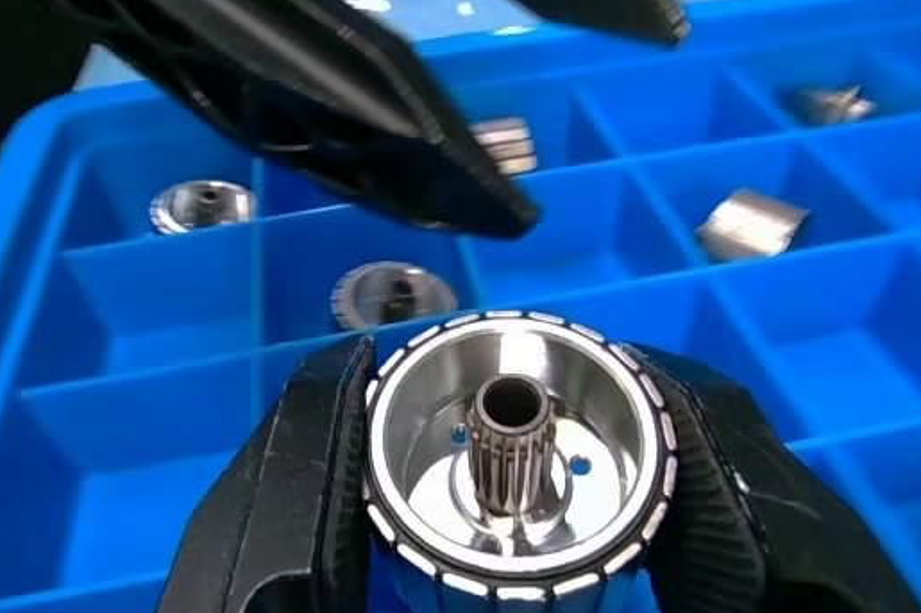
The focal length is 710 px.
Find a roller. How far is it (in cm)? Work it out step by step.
Location: (510, 469)
Endpoints: (365, 481), (675, 481)
Size in the image = 675 − 365 = 310 px
Real size ≈ 3.3 cm
Distance from the camera = focal length × real size ÷ size in the image = 710 × 3.3 ÷ 310 = 7.6 cm
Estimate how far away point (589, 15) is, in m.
0.134
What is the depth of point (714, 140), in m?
0.235
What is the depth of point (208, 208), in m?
0.206
